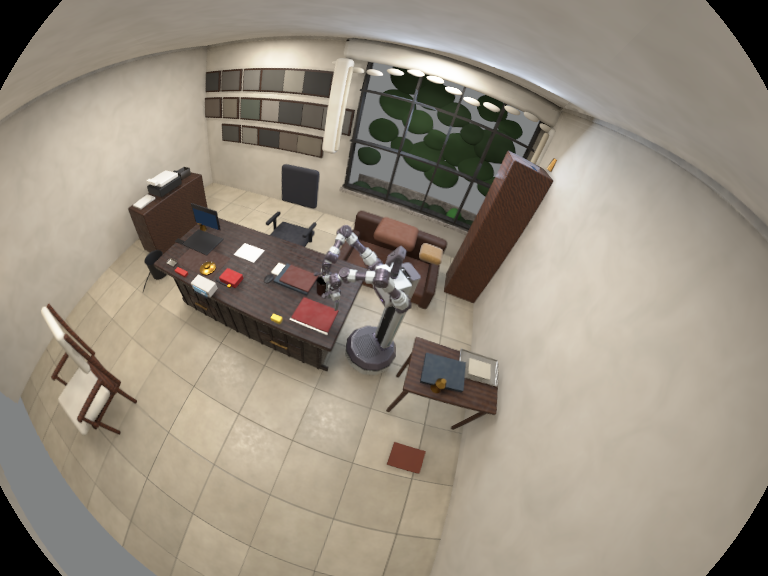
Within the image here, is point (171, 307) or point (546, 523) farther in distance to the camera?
point (171, 307)

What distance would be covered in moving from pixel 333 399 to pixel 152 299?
9.117 feet

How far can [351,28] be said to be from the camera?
5.134ft

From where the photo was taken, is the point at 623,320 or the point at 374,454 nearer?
the point at 623,320

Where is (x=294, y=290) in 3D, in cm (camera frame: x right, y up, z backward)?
(-80.5, -2.2, -224.7)

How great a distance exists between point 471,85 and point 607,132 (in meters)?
1.740

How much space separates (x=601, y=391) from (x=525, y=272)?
164.9 cm

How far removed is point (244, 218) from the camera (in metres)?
3.944

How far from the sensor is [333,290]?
1.629 m

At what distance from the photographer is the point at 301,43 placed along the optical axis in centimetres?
240.4

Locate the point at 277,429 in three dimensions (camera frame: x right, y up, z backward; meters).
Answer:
(-1.016, -1.349, -2.087)

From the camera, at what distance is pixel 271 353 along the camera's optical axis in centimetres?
259.3

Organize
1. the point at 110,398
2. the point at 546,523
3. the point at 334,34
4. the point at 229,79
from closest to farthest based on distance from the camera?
1. the point at 546,523
2. the point at 110,398
3. the point at 334,34
4. the point at 229,79

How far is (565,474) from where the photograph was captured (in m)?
0.935

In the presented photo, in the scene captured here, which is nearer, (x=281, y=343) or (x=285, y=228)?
(x=281, y=343)

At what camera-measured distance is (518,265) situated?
265.8 cm

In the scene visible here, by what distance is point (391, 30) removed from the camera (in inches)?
55.49

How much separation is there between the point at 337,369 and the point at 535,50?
306.6 centimetres

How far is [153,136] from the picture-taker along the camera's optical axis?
8.262ft

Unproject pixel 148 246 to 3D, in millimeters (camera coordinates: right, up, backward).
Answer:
(-3655, 644, -2835)

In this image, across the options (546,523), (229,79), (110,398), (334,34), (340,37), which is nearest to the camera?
(546,523)

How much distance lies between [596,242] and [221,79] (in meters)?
5.669

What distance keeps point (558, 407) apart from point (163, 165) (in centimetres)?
602.4
